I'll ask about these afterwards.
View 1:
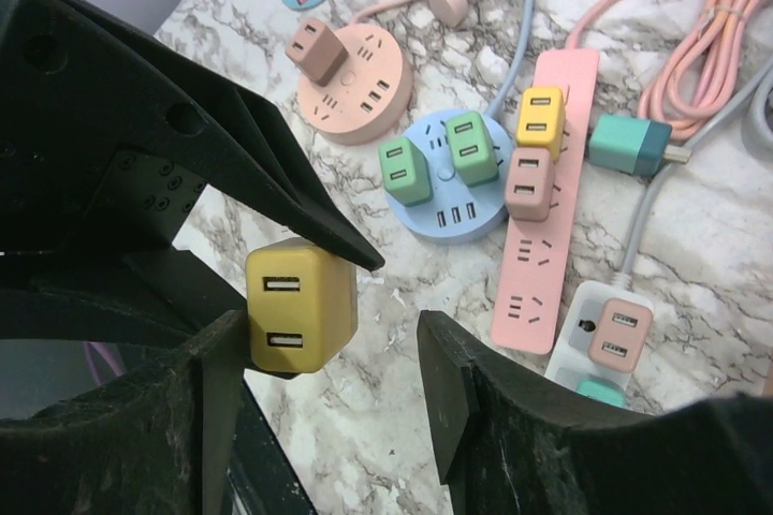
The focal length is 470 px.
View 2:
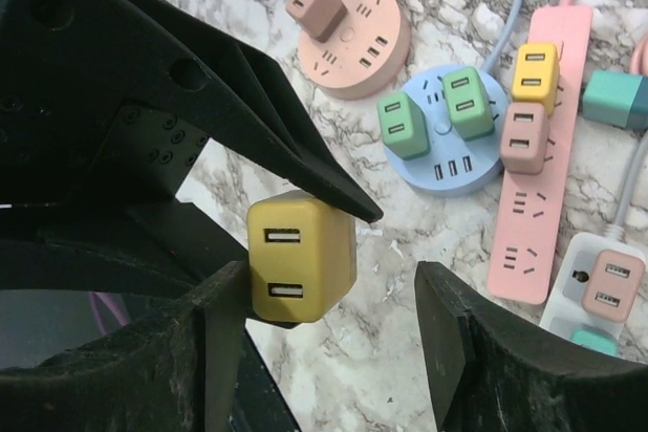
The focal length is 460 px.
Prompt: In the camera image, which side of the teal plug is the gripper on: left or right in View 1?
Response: left

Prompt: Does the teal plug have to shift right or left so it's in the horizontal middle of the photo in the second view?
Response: left

